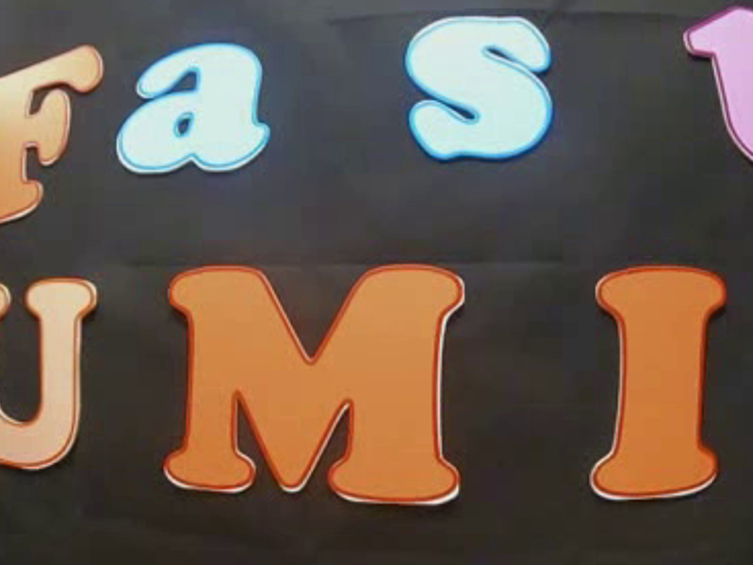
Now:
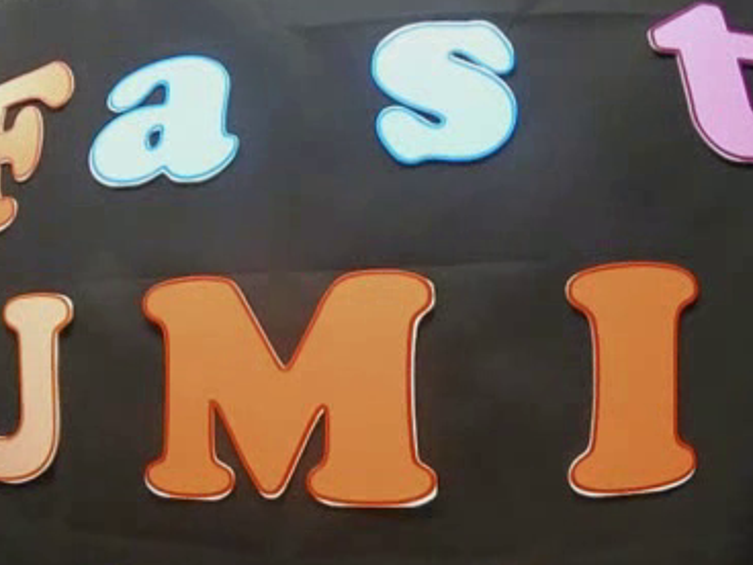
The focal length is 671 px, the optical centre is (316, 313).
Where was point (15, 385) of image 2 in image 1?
[36, 371]
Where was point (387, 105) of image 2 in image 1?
[420, 99]
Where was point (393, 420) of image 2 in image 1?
[418, 417]
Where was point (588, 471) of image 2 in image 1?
[610, 474]
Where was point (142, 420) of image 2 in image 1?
[164, 410]
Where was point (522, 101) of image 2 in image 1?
[556, 99]
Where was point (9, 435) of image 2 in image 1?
[27, 421]
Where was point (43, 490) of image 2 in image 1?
[61, 477]
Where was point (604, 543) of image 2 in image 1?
[624, 545]
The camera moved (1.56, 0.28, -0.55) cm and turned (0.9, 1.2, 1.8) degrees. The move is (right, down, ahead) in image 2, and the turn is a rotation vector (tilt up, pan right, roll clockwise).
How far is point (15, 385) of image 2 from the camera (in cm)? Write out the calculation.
In image 1: (36, 371)
Lens distortion: too large to triangulate
Depth by eye ≈ 87.9 cm
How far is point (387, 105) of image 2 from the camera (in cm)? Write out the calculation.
In image 1: (420, 99)
Lens distortion: too large to triangulate
Depth by eye ≈ 80.8 cm
